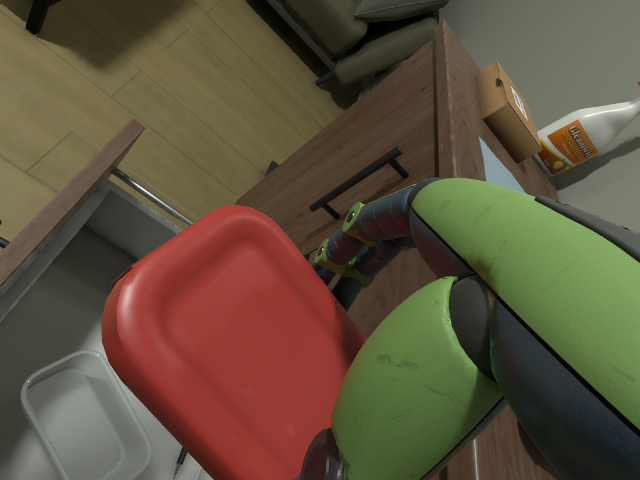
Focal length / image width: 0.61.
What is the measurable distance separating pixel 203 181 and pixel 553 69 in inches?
42.51

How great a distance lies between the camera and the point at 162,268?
0.148 meters

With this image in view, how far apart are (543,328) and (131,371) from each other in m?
0.124

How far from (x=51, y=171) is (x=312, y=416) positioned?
101.2cm

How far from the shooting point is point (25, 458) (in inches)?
17.58

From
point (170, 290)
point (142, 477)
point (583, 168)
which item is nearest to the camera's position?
point (170, 290)

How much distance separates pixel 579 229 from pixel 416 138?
21.06 inches

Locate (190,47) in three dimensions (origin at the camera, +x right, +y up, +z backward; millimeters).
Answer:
(-475, 706, -1463)

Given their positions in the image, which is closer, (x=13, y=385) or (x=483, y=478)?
(x=483, y=478)

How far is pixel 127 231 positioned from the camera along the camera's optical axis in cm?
58.6

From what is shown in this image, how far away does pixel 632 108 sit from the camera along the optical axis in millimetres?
725

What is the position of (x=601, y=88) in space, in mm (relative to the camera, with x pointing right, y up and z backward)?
(674, 363, -956)

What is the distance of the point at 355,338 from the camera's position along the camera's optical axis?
8.16 inches

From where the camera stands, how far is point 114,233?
596mm

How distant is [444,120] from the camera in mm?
524

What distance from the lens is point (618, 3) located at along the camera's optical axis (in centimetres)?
110.2

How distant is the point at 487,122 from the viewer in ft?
2.103

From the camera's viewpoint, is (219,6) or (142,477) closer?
(142,477)

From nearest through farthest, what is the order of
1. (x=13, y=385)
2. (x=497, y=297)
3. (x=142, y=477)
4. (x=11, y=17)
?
1. (x=497, y=297)
2. (x=13, y=385)
3. (x=142, y=477)
4. (x=11, y=17)

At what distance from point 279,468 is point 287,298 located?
71mm

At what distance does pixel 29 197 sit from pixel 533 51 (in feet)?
4.821

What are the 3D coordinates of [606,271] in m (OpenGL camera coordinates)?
(0.043, -0.005, -0.060)

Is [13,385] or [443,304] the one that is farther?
[13,385]
